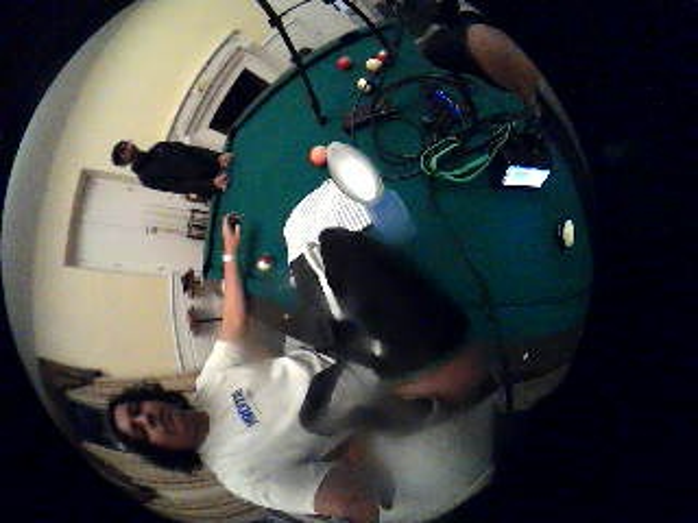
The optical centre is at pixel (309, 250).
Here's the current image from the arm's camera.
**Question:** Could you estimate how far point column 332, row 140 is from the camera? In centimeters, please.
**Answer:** Roughly 45.4 centimeters from the viewpoint.

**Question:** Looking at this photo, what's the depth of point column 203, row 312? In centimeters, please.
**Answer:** 225.9 centimeters.

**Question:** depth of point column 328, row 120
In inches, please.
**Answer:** About 18.7 inches from the camera.

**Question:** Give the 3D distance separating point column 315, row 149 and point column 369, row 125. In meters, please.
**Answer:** Around 0.168 meters, point to point.

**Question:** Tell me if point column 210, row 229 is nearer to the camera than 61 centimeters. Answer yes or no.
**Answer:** No.

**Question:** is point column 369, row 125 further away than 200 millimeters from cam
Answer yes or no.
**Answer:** Yes.

